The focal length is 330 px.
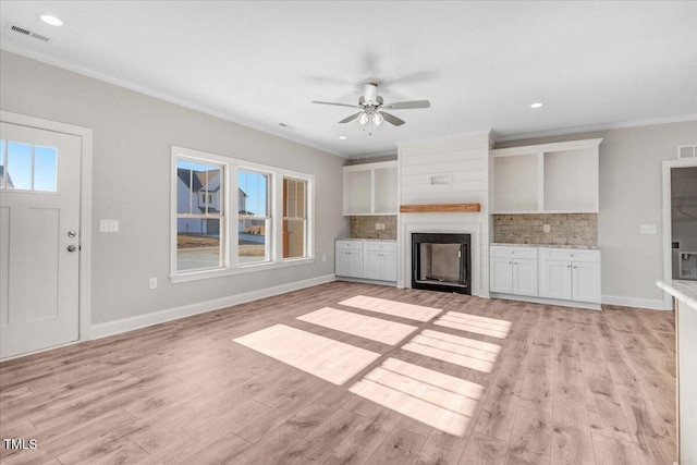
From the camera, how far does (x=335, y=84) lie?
3.63 meters

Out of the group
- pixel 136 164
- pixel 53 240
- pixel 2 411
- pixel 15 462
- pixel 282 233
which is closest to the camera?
pixel 15 462

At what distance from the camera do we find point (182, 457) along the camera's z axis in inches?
65.2

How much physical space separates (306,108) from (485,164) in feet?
9.91

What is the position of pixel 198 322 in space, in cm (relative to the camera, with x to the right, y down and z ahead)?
(-181, 109, 398)

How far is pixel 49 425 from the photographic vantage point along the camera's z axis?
1938 mm

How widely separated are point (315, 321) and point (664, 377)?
126 inches

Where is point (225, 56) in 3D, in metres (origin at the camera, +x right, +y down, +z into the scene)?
(-1.13, -1.63, 3.05)

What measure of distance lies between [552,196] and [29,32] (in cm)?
652

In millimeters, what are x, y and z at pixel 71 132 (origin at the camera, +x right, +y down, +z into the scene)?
(-2696, -975, 3213)

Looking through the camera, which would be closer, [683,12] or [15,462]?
[15,462]

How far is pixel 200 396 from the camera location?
89.1 inches

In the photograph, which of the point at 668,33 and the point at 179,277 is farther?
the point at 179,277

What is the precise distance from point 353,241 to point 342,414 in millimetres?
4849

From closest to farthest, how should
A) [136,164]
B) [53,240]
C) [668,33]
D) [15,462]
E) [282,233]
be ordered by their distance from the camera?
[15,462], [668,33], [53,240], [136,164], [282,233]

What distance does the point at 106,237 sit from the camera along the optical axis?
347 centimetres

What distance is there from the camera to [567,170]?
5.23 meters

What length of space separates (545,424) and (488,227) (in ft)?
12.6

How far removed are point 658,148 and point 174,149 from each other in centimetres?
662

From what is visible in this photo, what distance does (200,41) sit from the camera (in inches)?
110

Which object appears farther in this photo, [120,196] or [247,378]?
[120,196]

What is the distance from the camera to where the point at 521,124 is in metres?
5.04

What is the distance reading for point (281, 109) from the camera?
445cm
